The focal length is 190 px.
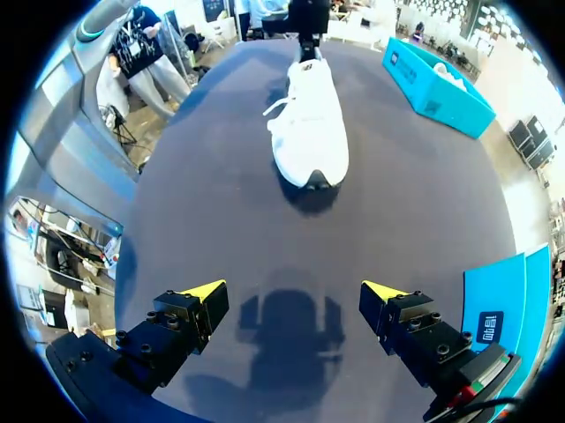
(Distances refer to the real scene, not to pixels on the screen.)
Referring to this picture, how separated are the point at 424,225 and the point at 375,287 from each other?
0.236 meters

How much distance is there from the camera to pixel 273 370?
0.181 meters

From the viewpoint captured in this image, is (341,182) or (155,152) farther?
(155,152)

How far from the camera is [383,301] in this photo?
0.246 ft

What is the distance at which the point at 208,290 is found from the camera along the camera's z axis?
0.090m

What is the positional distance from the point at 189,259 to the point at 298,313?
0.170 metres

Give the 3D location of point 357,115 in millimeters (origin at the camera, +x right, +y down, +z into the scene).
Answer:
(137, -221, 342)

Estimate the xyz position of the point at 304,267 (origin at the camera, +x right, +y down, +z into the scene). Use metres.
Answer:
(0.012, 0.066, 0.233)

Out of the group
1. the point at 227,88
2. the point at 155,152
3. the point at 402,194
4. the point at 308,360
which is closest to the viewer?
the point at 308,360

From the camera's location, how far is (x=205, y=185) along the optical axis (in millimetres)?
277

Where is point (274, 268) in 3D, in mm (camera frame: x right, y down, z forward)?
(-27, 67, 233)

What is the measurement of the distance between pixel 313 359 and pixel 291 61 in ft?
2.449

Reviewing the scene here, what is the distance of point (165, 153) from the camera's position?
12.09 inches

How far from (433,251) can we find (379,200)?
13.0 cm

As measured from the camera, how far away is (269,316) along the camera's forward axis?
21.0 centimetres

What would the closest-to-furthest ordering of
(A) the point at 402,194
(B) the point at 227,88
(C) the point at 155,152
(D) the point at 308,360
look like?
(D) the point at 308,360
(A) the point at 402,194
(C) the point at 155,152
(B) the point at 227,88

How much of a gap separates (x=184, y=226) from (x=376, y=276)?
290 mm

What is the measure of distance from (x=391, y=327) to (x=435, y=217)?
0.286 metres

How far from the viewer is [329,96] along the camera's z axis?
232 millimetres

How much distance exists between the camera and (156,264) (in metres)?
0.228

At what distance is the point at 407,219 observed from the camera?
25.7cm

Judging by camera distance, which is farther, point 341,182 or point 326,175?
point 341,182

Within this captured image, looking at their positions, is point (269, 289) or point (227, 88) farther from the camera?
point (227, 88)
